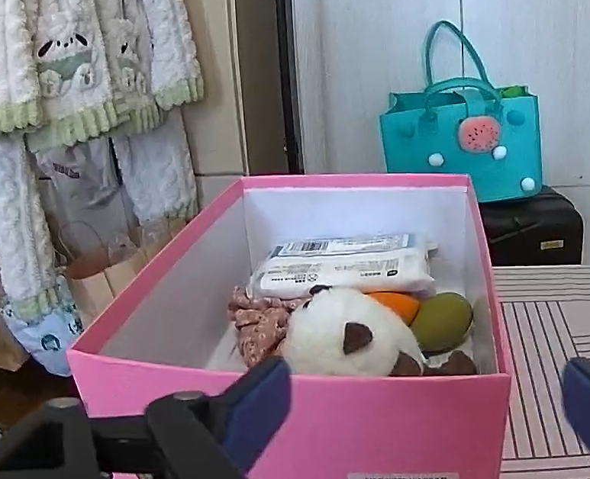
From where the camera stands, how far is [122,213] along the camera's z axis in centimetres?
141.1

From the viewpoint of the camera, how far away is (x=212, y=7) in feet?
3.967

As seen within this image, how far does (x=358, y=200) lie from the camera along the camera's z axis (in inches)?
18.41

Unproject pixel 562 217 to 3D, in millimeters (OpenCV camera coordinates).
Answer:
(483, -40, 958)

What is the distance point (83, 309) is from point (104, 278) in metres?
0.099

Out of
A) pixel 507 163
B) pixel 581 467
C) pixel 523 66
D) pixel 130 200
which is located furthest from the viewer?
pixel 130 200

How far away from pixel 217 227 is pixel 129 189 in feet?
2.989

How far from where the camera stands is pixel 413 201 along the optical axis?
456mm

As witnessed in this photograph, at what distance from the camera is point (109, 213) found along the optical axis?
1437mm

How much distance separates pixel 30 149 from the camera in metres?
0.917

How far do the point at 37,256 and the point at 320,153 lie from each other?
0.609m

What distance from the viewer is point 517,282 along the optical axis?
1.582 feet

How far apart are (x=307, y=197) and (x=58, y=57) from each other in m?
0.648

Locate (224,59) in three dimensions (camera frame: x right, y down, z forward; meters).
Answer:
(-0.173, -0.405, 1.250)

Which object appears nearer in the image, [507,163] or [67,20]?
[67,20]

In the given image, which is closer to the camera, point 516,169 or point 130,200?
point 516,169

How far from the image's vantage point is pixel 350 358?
0.949ft
